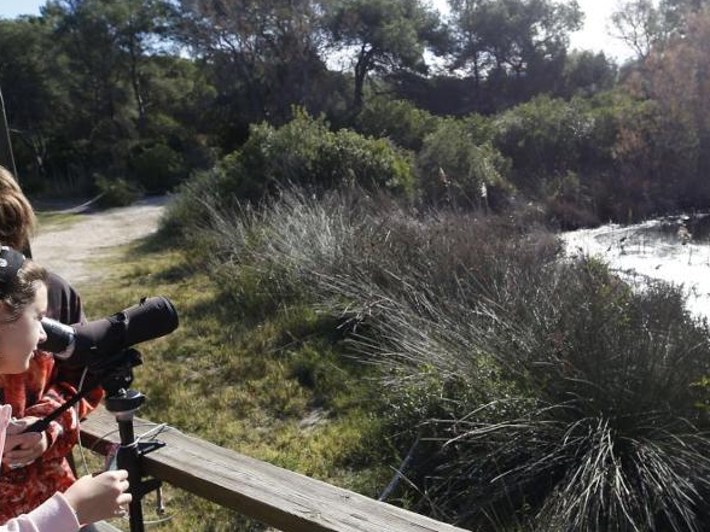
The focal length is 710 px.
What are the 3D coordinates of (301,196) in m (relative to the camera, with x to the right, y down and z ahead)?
(-0.66, -0.92, 9.45)

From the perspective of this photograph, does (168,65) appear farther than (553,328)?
Yes

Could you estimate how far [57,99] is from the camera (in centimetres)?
2815

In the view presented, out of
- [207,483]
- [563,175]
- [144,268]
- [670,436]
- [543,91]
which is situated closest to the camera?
[207,483]

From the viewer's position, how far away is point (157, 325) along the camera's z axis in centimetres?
169

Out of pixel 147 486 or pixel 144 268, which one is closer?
pixel 147 486

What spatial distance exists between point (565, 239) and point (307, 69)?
64.2ft

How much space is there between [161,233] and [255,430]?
8545 mm

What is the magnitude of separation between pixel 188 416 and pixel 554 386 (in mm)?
2584

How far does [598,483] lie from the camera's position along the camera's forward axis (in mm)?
3168

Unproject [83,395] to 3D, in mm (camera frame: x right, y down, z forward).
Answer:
(-577, 280, 1625)

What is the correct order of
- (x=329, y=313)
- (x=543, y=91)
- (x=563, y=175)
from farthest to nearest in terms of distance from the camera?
(x=543, y=91), (x=563, y=175), (x=329, y=313)

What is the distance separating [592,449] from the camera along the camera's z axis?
3.40m

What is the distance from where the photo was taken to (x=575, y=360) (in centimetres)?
399

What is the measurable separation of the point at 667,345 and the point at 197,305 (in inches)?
200

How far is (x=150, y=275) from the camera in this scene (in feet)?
31.1

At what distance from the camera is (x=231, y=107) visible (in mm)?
27997

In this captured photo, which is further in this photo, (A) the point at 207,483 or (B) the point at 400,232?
(B) the point at 400,232

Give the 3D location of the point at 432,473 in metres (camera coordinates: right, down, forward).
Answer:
(0.45, 1.17, 4.00)

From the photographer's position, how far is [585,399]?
368 centimetres

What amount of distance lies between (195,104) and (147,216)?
551 inches

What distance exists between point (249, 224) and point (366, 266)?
3.07m

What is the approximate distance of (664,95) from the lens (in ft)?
60.3
